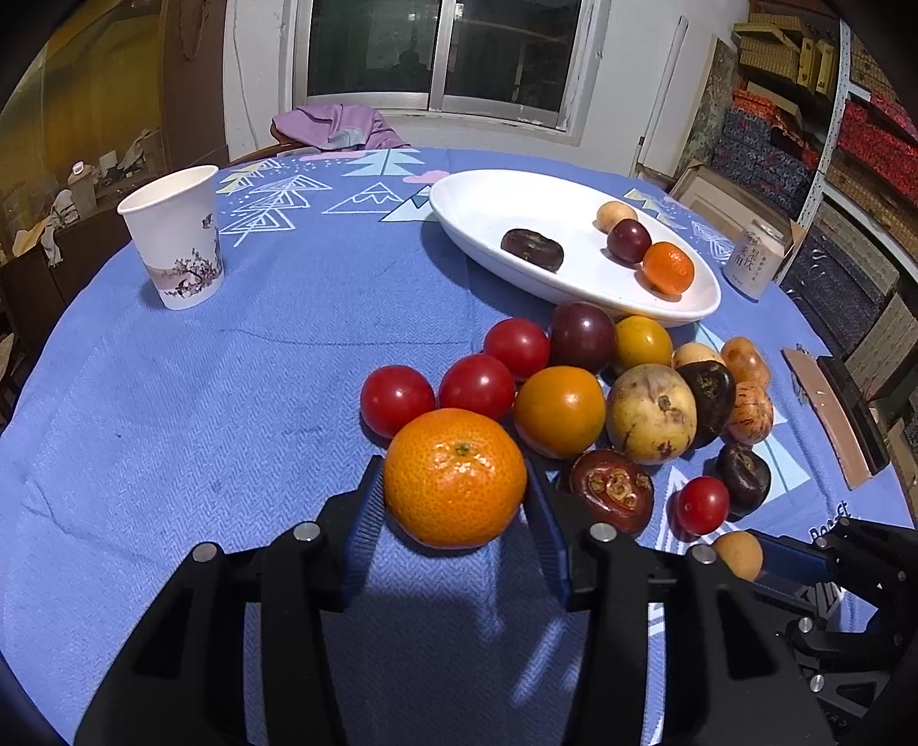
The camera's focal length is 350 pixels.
With the dark brown fruit located at (527, 244) as reference, camera depth of the paper cup: closer.
direction to move the dark brown fruit located at (527, 244) to reach the paper cup, left or right: left
The displacement taking the paper cup located at (170, 216) to the large orange mandarin located at (454, 475), expressed in the camera's left/right, up/down and forward/back, is 16.1 centimeters right, 12.0 centimeters down and 3.9 centimeters back.
